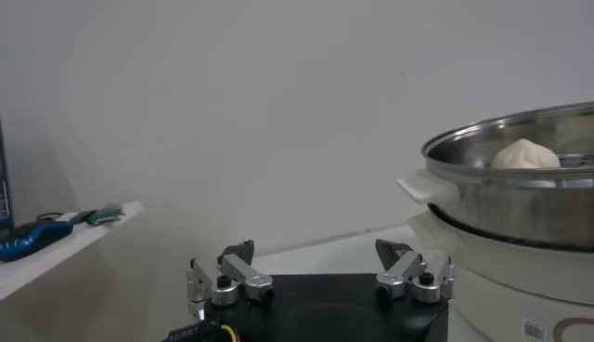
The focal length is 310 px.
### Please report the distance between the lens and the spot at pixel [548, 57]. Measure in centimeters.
Along the camera's viewing axis, the spot at pixel [548, 57] is 60.1cm out.

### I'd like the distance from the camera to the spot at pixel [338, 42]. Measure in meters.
The spot at pixel [338, 42] lies at roughly 0.602m from the camera.

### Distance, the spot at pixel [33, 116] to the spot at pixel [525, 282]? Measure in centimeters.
The spot at pixel [33, 116] and the spot at pixel [525, 282] sit about 88.5cm from each other.

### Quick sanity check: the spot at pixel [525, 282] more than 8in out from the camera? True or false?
true

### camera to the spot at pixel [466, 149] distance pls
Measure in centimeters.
The depth of the spot at pixel [466, 149] is 46.7cm.

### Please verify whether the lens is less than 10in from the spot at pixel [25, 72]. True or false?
false

